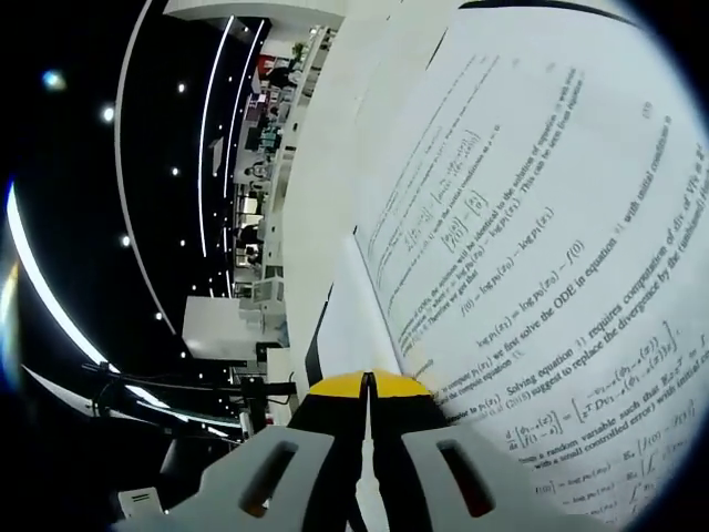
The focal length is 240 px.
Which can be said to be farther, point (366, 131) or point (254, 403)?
point (254, 403)

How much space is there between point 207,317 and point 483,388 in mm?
4839

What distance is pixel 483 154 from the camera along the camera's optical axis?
6.6 centimetres

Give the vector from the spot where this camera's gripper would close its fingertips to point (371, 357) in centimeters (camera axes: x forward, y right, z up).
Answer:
(1.5, 0.1, 0.7)

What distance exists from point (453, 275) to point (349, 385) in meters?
0.063

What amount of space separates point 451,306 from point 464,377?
0.087 ft

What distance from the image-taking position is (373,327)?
0.137 m

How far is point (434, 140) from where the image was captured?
0.090m

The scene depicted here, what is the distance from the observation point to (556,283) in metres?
0.045

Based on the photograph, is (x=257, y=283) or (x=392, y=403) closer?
(x=392, y=403)

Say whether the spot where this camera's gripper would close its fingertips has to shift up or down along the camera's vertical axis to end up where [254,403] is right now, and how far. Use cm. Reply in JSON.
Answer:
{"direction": "down", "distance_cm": 24.8}

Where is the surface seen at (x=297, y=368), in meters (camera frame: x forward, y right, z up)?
(0.468, -0.147, -0.215)

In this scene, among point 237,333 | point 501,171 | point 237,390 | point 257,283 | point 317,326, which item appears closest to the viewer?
point 501,171

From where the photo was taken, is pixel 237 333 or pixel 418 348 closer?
pixel 418 348

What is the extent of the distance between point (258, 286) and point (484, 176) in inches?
128.24

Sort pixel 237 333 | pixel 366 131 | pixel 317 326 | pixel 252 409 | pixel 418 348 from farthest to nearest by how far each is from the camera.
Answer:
pixel 237 333, pixel 252 409, pixel 317 326, pixel 366 131, pixel 418 348

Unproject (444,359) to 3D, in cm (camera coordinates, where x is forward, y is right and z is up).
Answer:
(8.1, 3.1, -3.4)

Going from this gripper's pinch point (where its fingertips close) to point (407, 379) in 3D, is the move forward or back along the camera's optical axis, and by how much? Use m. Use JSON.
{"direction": "back", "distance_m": 0.028}

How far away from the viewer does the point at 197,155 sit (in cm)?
349.4

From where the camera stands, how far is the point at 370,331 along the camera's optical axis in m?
0.142

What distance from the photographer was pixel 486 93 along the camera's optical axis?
0.060 metres

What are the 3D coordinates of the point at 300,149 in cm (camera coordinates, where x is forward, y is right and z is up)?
(61.3, -18.9, 36.3)

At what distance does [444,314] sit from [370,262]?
70mm

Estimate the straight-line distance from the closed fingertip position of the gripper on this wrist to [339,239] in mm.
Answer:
145

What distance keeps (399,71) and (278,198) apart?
255.8 centimetres

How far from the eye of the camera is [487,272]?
6.7cm

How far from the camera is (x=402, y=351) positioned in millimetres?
109
